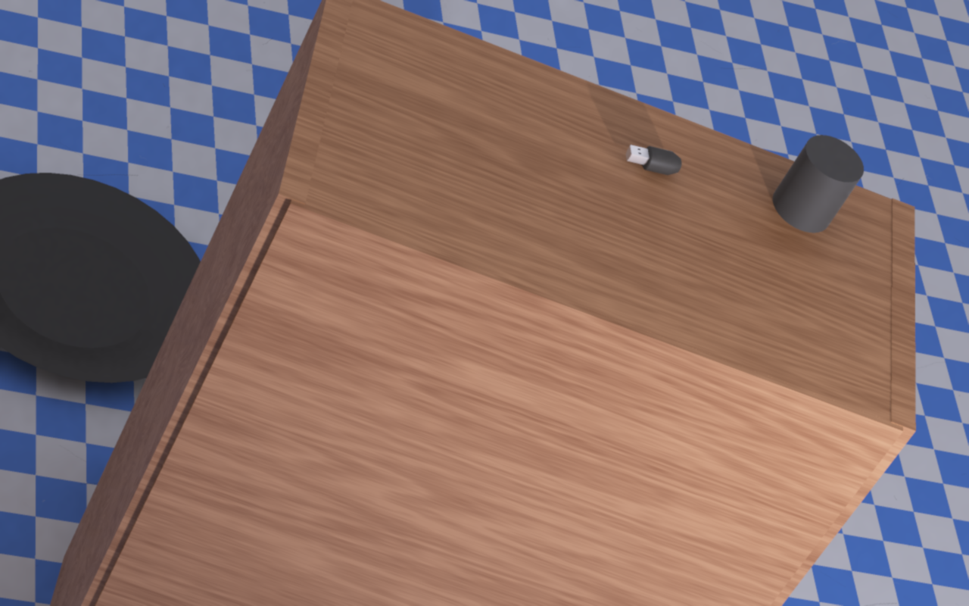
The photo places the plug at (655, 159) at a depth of 1.7 m.
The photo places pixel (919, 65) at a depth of 3.0 m.
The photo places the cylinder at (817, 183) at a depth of 1.7 m.
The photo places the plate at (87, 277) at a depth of 2.3 m.
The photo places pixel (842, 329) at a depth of 1.7 m.
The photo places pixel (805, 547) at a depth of 1.7 m.
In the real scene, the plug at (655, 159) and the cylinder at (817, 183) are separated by 0.1 m, point to point.
